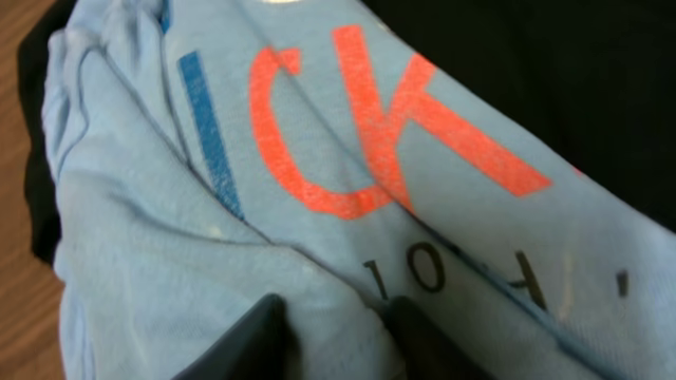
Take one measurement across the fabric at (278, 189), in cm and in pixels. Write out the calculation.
Real span ~ 15.7 cm
Edge pixels: (57, 189), (603, 189)
Span in the image = 603 - 57 = 546 px
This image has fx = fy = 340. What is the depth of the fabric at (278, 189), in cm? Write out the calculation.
Distance = focal length * real span / span in the image = 340 * 15.7 / 546 = 9.8 cm
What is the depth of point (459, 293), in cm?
7.8
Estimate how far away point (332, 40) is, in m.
0.092
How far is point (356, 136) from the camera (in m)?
0.088
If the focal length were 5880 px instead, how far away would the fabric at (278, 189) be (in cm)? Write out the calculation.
Distance = focal length * real span / span in the image = 5880 * 15.7 / 546 = 169.1 cm
